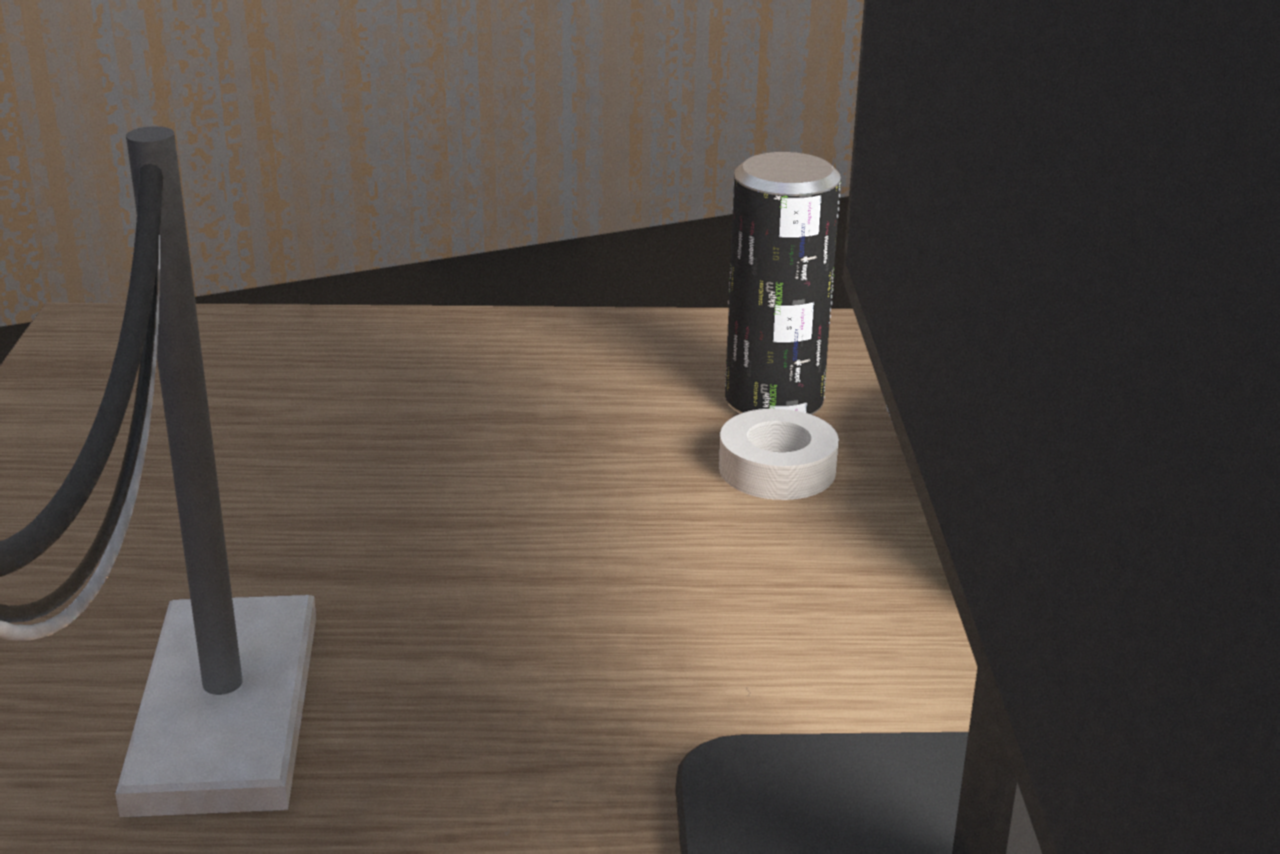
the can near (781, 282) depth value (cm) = 84.3
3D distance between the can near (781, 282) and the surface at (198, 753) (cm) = 37.4
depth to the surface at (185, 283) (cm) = 57.6
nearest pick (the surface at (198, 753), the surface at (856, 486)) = surface at (198, 753)
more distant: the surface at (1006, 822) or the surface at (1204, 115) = surface at (1006, 822)
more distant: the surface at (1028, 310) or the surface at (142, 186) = surface at (142, 186)
